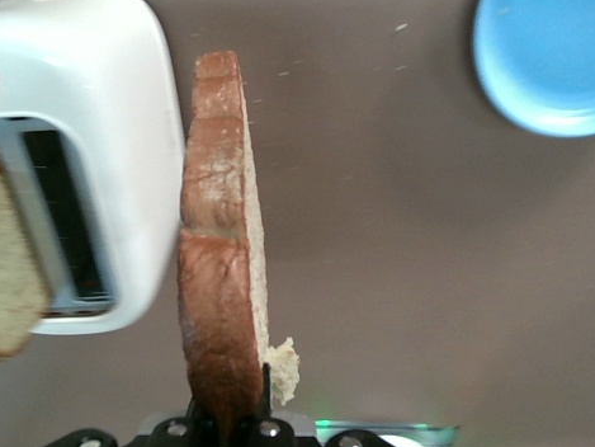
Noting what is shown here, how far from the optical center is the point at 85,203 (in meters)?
0.291

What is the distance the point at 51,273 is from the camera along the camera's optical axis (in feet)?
1.068

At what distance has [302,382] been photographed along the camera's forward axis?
0.630 metres

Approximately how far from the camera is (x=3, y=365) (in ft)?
1.946

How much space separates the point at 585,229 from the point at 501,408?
0.281 meters

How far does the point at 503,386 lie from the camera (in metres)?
0.646

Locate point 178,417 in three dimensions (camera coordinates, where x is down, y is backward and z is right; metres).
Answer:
(0.048, -0.122, -0.030)

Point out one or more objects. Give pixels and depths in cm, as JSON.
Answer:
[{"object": "toast slice", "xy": [220, 274], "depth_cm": 11.3}]

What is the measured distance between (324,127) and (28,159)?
0.824 feet

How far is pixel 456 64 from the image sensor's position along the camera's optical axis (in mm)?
419

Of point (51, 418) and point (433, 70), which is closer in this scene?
point (433, 70)

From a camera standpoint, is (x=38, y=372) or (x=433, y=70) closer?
(x=433, y=70)

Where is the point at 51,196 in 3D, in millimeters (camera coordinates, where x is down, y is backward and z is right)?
(-17, -295, -153)

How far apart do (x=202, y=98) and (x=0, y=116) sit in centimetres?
17.5

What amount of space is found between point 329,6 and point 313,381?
44.3 centimetres

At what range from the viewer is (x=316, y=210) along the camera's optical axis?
491mm

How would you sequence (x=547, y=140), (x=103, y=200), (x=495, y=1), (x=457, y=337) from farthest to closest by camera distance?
(x=457, y=337) → (x=547, y=140) → (x=495, y=1) → (x=103, y=200)

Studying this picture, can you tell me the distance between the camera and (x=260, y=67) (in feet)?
1.351
